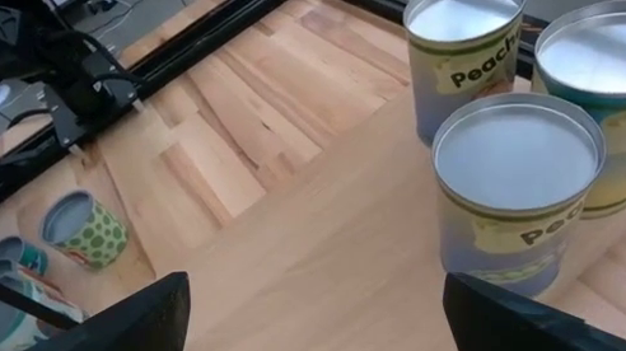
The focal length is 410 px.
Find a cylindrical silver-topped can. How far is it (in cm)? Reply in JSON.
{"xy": [461, 17], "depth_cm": 24.5}
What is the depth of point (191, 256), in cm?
34.0
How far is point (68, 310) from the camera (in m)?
0.36
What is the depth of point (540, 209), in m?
0.16
